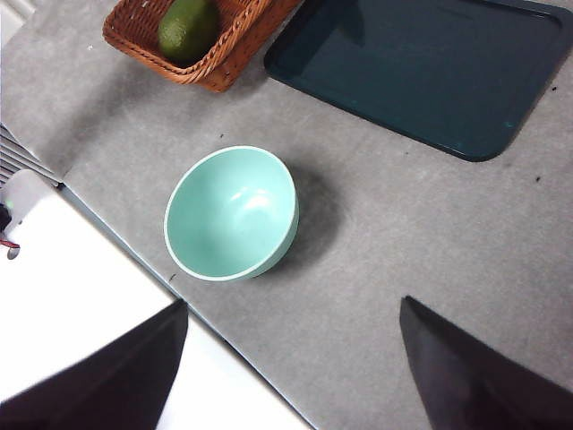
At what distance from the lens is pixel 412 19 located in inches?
16.01

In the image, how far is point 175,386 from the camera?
0.348m

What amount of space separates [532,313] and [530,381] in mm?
243

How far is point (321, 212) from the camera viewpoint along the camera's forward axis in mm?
366

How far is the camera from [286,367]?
32.5cm

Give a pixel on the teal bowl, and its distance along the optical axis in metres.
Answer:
[232, 212], 0.390 metres

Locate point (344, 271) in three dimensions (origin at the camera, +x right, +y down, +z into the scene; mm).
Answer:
(43, 49, 339)

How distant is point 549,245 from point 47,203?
51.6 cm

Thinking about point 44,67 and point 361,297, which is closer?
point 361,297

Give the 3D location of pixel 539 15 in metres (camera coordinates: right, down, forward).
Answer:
(0.219, -0.177, 0.360)

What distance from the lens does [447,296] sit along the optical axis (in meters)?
0.305

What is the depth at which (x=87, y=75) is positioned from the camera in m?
0.558

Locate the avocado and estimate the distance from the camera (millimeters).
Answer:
(187, 28), 436 millimeters

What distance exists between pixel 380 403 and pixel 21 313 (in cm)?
38.2

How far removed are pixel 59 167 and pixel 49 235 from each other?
95 millimetres

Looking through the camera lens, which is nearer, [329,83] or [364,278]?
[364,278]

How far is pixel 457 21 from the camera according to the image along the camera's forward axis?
15.23 inches

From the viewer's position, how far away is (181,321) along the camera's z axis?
116 mm
